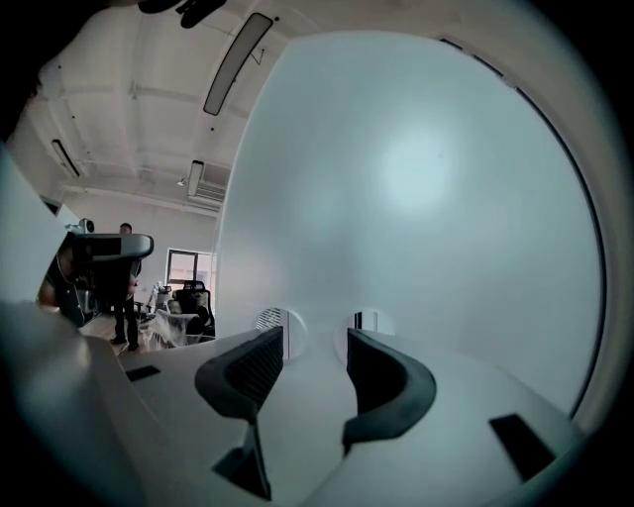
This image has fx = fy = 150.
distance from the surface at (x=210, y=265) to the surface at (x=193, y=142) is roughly 3.16m
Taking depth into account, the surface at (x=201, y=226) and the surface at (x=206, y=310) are 2.82m apart.
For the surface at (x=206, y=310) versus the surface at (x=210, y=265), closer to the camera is the surface at (x=206, y=310).
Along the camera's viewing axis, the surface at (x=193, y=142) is 2.08m out.
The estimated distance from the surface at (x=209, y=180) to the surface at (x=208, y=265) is 2.36m.
